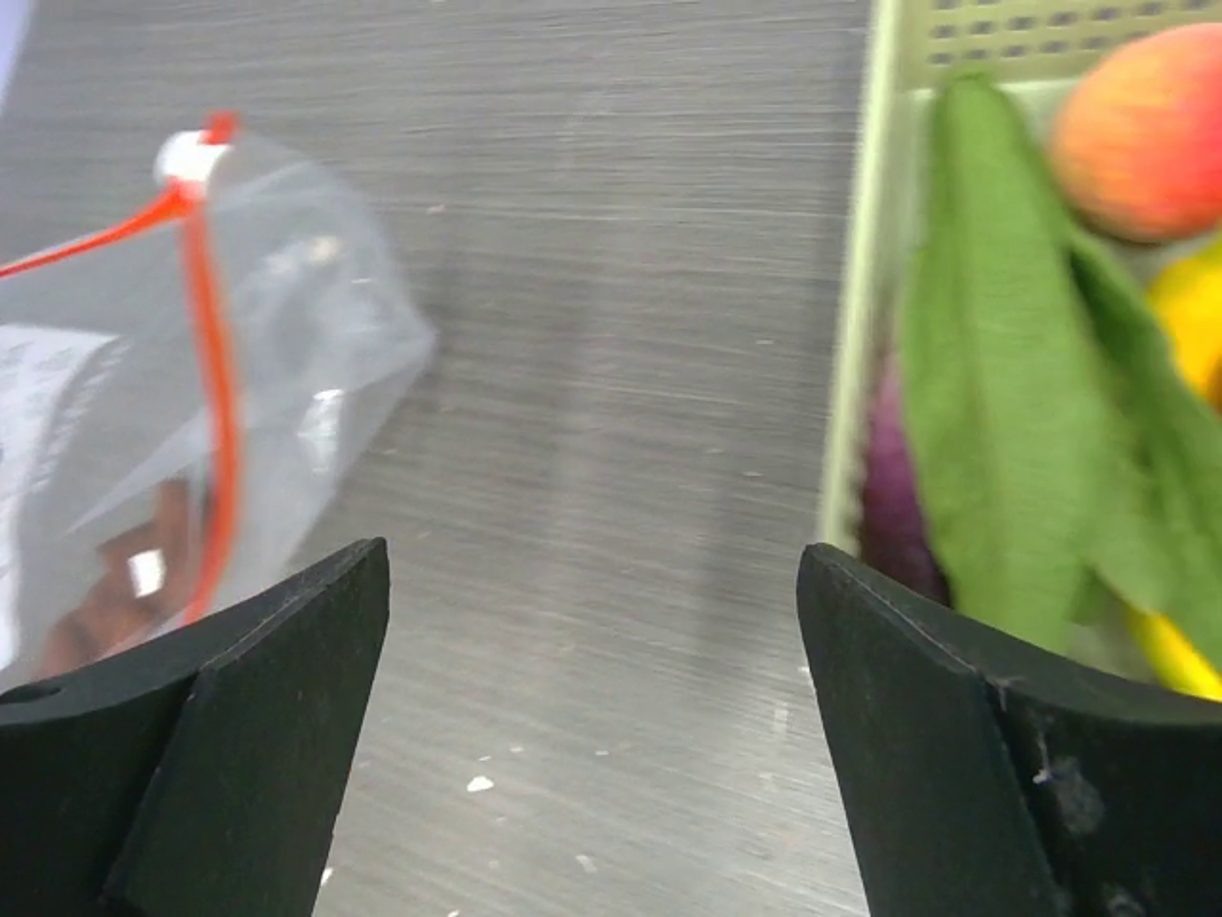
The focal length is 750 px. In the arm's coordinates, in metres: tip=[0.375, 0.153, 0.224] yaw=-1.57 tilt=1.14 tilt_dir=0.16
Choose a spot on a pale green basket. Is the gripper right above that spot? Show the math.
Pale green basket: at (1037, 42)
Where the gripper would land: (751, 608)
Offset right in the image ≈ 0.138 m
Offset up in the image ≈ 0.226 m
Image right, in the arm's axes = (cos(yaw), sin(yaw)) = (cos(-1.57), sin(-1.57)) = (0.001, -1.000)
Image up, in the arm's axes = (-sin(yaw), cos(yaw)) = (1.000, 0.001)
Move = offset right · image right + offset up · image up = 0.138 · (0.001, -1.000) + 0.226 · (1.000, 0.001) = (0.226, -0.138) m
Target = tip + move = (0.375, 0.153) + (0.226, -0.138) = (0.601, 0.015) m
Length of the move = √(0.226² + (-0.138)²) = 0.265 m
Lined up (within 0.02 m)? 0.265 ≥ 0.02, so no
